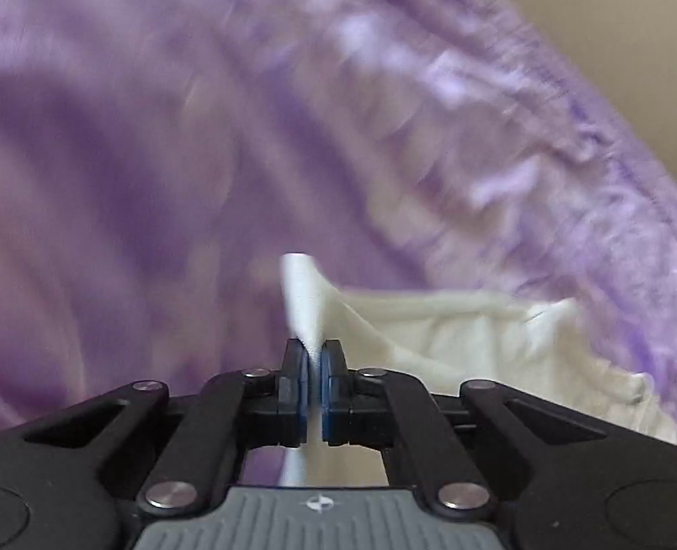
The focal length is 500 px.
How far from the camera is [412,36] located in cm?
40.5

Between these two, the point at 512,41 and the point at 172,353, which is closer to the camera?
the point at 172,353

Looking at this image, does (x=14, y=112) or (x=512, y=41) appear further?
(x=512, y=41)

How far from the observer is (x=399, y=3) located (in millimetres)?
425

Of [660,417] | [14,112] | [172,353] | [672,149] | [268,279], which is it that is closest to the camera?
[14,112]

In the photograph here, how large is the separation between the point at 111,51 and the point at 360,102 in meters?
0.15

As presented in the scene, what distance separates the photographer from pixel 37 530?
49mm

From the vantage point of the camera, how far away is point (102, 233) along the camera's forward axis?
0.14 metres

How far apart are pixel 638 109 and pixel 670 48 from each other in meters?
0.28

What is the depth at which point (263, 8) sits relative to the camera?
0.768 ft

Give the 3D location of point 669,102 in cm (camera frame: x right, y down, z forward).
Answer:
(128.4, -62.7, 151.9)

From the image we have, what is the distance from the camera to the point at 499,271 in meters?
0.32

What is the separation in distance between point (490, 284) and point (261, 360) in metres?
0.17

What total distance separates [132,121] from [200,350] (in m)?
0.09

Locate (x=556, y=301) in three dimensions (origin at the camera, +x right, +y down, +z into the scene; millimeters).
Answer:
(166, 22, 354)

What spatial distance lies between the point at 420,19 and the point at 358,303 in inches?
13.51

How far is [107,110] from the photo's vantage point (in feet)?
0.50

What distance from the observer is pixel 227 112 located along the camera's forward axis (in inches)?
7.89

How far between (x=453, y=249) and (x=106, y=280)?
211 mm

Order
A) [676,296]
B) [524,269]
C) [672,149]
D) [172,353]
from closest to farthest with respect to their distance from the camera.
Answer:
[172,353]
[524,269]
[676,296]
[672,149]

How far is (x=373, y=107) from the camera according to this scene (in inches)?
11.04

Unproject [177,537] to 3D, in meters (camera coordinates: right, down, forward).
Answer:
(-0.019, 0.033, 0.054)

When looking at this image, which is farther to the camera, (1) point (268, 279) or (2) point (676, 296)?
(2) point (676, 296)
